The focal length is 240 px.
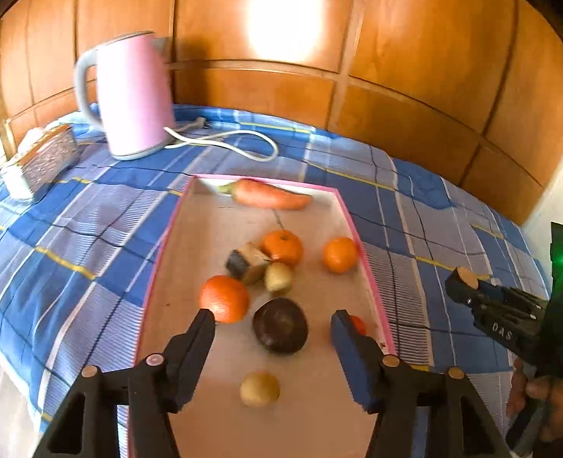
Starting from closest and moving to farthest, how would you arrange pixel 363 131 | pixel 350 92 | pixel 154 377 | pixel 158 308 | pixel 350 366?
pixel 154 377, pixel 350 366, pixel 158 308, pixel 350 92, pixel 363 131

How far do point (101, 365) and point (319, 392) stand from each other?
0.18 m

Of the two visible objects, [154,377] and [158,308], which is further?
[158,308]

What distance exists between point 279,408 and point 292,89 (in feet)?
1.76

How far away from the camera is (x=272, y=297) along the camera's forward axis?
203mm

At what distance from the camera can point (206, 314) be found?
0.09m

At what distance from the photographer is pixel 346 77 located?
1.365ft

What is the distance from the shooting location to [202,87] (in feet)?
1.51

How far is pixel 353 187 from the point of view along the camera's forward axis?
14.92 inches

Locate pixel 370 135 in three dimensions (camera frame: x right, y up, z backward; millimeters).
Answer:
(204, 219, -490)

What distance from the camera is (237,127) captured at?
19.97 inches

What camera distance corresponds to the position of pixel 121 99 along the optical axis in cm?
29.0

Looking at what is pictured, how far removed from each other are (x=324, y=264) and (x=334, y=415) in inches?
5.81

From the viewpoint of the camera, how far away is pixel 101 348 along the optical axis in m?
0.14

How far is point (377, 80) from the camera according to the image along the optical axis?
1.311 feet

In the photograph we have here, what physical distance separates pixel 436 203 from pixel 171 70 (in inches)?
25.90

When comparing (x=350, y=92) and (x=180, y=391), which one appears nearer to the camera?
(x=180, y=391)

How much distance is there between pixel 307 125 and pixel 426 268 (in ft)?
1.26

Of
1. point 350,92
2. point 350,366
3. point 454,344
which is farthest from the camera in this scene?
point 350,92

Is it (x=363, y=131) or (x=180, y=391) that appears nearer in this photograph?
(x=180, y=391)

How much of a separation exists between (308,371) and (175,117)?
0.58m

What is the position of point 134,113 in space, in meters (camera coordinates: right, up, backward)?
(-0.250, 0.208, -0.317)

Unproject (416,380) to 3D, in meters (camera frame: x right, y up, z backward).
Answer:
(0.047, -0.050, -0.058)
